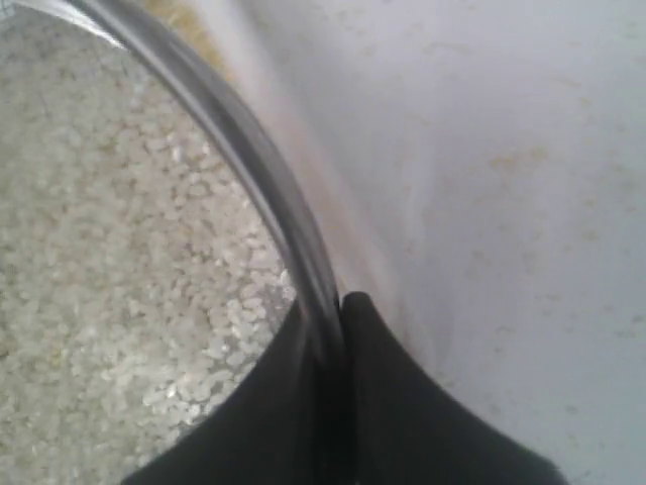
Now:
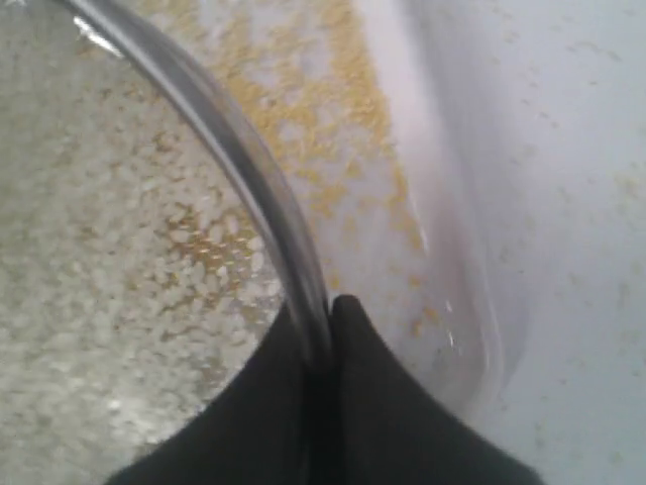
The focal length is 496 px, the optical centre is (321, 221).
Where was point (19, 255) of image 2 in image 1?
out of view
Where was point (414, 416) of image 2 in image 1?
on the gripper
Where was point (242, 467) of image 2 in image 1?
on the gripper
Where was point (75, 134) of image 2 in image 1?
out of view
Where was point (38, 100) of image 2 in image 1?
out of view
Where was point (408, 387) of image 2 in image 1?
on the gripper
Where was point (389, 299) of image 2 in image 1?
hidden
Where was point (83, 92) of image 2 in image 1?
out of view
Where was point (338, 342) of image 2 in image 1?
on the gripper
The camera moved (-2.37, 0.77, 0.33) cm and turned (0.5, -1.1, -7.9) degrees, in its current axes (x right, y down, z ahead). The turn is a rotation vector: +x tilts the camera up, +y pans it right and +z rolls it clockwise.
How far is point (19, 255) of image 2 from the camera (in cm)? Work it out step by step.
In image 1: out of view, so can't triangulate
Estimated depth ~ 14.5 cm
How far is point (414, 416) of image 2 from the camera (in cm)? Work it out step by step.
In image 1: it moves with the camera, so can't triangulate
Estimated depth ~ 7.6 cm
